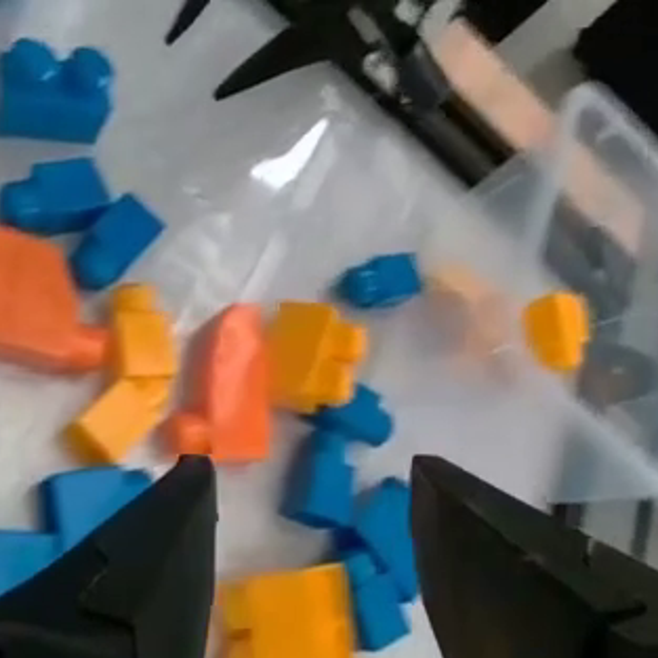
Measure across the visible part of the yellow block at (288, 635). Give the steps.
True span ≈ 7.3 cm
Endpoints: (225, 643), (355, 627)
Span in pixels = sqrt((355 - 225)^2 + (643 - 627)^2) = 131 px
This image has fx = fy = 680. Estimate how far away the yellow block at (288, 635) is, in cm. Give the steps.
Depth = focal length * true span / span in pixels = 680 * 7.3 / 131 = 37.9 cm
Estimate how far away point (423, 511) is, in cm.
9.9
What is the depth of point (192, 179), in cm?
47.5
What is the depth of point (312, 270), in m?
0.50
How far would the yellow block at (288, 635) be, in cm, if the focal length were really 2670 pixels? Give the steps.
Depth = focal length * true span / span in pixels = 2670 * 7.3 / 131 = 148.8 cm
